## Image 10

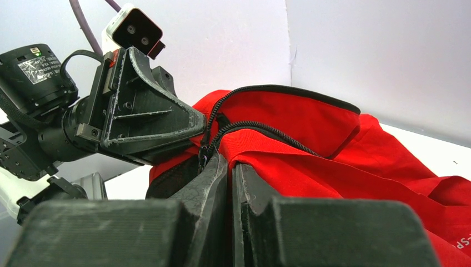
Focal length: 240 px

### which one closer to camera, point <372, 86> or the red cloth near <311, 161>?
It's the red cloth near <311, 161>.

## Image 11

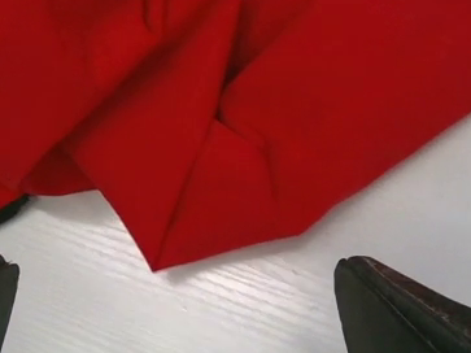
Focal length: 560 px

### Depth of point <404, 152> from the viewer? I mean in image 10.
The camera is 17.7 inches from point <404, 152>.

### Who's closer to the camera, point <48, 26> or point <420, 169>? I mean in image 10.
Point <420, 169>, it seems.

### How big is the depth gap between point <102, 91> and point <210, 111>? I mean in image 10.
I'd say 1.4 inches.

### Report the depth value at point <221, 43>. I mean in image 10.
The camera is 30.2 inches from point <221, 43>.

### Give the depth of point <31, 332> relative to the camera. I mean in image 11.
I'd say 12.7 inches.

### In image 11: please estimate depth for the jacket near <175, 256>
Around 11.9 inches.

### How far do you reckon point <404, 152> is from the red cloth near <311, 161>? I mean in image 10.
~16.1 inches

